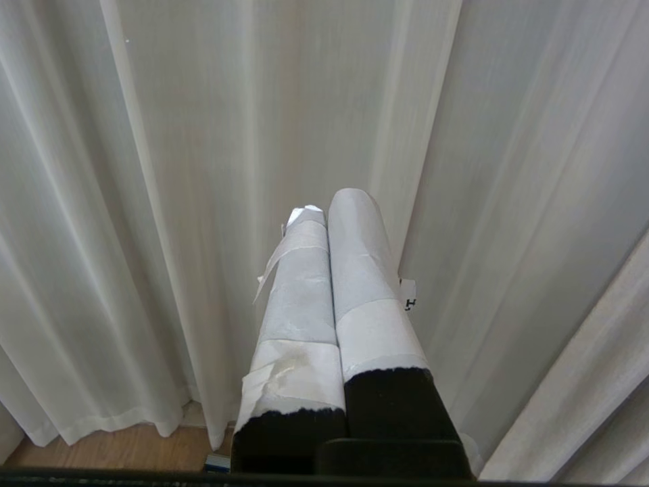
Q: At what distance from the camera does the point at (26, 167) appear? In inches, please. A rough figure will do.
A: 25 in
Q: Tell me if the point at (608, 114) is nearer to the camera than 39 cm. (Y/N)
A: N
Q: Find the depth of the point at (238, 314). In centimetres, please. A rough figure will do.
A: 85 cm
